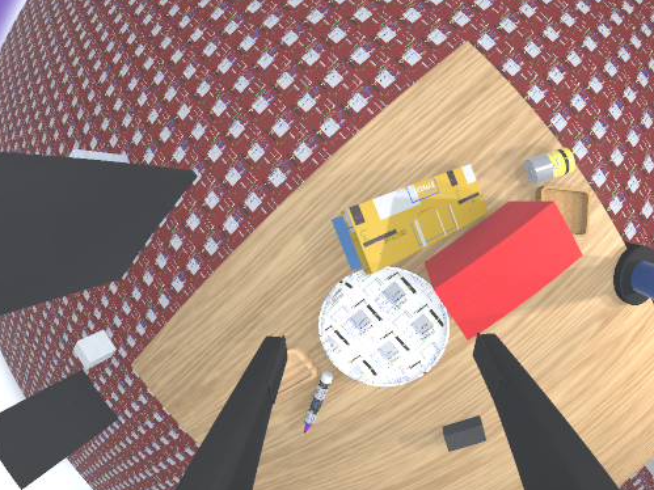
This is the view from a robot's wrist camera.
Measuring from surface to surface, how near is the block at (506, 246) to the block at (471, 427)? 201 mm
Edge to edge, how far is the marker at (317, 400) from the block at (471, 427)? 187 mm
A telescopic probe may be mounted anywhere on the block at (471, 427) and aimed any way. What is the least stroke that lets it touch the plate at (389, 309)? 113 mm
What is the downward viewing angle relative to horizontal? 75°
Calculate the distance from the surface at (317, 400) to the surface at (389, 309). 179 mm
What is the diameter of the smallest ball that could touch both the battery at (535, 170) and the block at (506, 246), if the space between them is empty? 37 mm
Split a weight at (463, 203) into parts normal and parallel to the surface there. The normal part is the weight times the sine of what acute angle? 55°
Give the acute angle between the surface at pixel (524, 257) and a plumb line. 90°
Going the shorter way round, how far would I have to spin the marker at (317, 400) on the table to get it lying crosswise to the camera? 71°
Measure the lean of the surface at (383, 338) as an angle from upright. 90°
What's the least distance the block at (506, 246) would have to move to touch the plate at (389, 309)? 6 mm
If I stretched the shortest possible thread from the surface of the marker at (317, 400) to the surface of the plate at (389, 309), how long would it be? 26 mm
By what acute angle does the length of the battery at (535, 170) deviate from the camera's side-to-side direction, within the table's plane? 19°
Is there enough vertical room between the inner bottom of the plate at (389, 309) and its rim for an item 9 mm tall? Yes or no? yes
